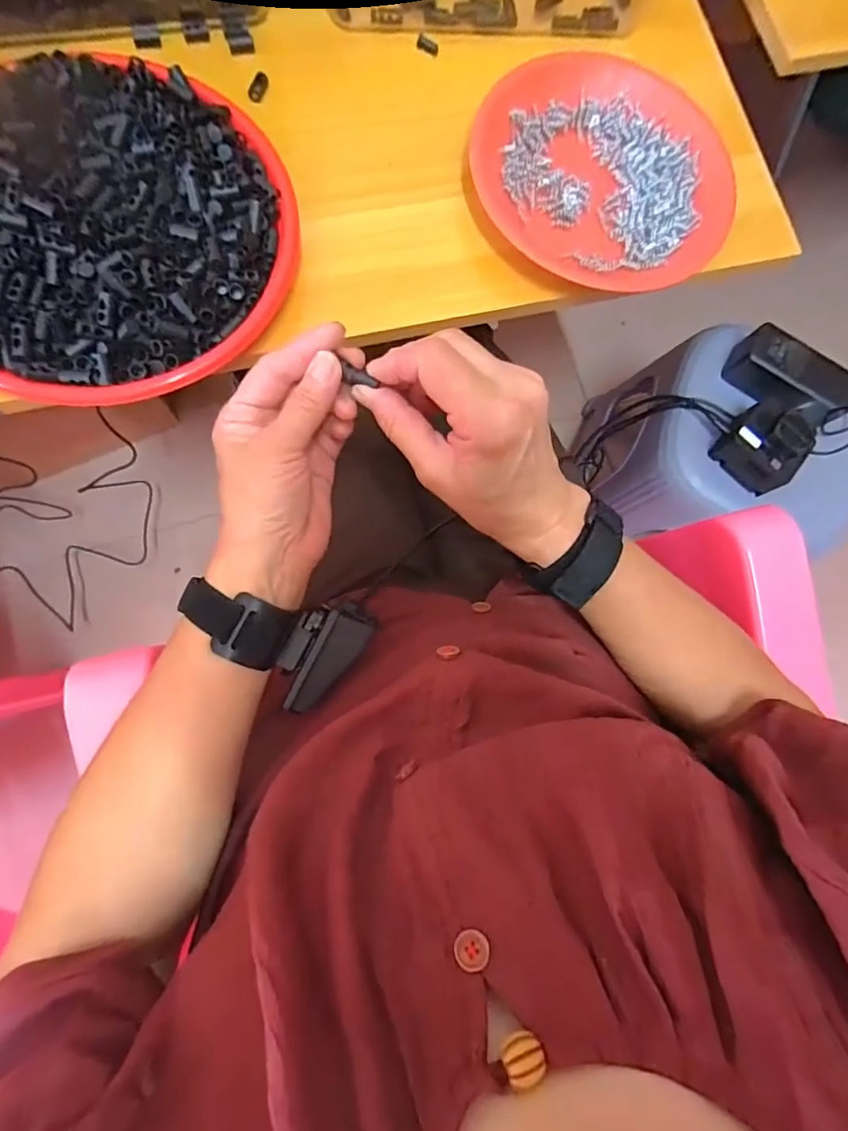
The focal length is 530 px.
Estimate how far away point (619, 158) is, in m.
0.38
